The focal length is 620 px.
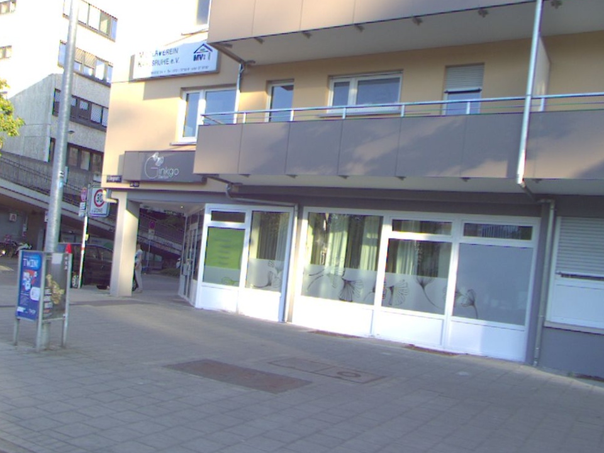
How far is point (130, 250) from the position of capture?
55.9 feet

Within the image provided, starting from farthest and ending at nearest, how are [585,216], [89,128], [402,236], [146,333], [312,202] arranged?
[89,128], [312,202], [402,236], [585,216], [146,333]

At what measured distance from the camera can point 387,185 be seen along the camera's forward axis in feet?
41.4

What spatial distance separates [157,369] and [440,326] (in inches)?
268

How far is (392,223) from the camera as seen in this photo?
1318 centimetres

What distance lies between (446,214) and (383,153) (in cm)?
208

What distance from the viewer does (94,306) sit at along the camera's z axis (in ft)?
44.8

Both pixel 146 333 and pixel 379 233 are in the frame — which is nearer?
pixel 146 333

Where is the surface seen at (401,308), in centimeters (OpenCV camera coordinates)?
(204, 164, 1286)

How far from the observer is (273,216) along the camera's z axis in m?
15.1

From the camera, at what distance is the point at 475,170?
34.9 feet

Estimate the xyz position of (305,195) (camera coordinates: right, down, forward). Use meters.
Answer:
(0.06, -0.65, 14.04)

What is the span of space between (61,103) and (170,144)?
7.87 metres

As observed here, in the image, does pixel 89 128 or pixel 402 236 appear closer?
pixel 402 236

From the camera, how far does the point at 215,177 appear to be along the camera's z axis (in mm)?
13684

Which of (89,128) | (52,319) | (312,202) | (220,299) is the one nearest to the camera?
(52,319)

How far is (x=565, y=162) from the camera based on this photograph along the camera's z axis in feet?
32.9

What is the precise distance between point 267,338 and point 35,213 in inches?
1253

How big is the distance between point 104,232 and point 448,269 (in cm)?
3367

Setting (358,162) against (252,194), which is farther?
(252,194)

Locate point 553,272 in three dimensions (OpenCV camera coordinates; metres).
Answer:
(4.49, 0.80, 11.48)

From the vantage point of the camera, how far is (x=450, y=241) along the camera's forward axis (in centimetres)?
1251

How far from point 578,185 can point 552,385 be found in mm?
3250
